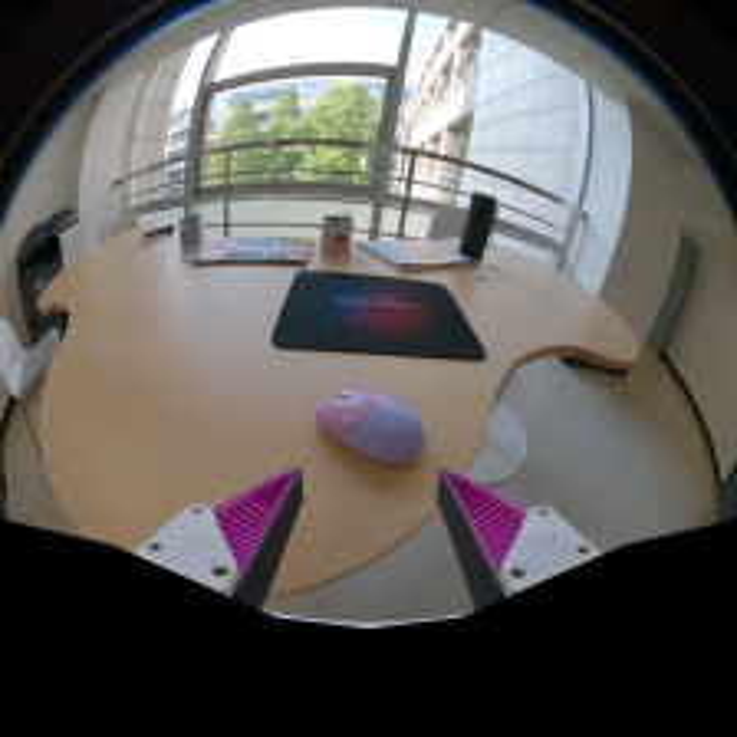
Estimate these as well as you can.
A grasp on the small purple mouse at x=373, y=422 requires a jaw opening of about 5 centimetres.
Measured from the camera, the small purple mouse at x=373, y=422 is 23 centimetres away.
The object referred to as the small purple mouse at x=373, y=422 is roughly 9 centimetres long.
